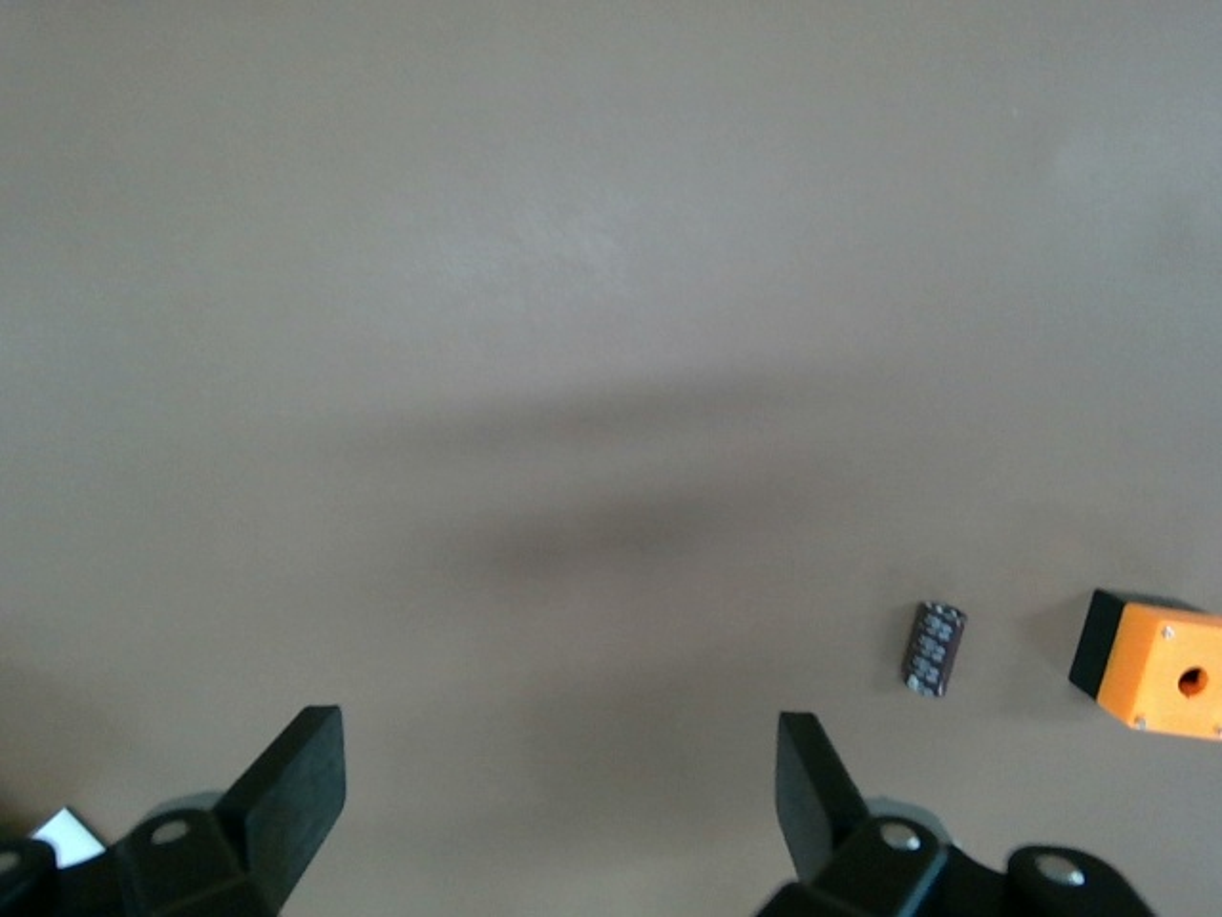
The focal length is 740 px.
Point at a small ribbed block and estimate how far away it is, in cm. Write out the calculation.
Position in the image: (934, 648)
Edge pixels: (918, 694), (944, 604)
Apparent size = √((944 - 918)² + (694 - 604)²) = 94 px
Physical size ≈ 6.8 cm
Depth = focal length × physical size / apparent size = 740 × 6.8 / 94 = 53.5 cm
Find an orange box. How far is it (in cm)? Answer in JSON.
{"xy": [1152, 663], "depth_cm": 48.9}
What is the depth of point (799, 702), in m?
0.550
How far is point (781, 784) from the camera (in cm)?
14.1
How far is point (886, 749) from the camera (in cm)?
56.2
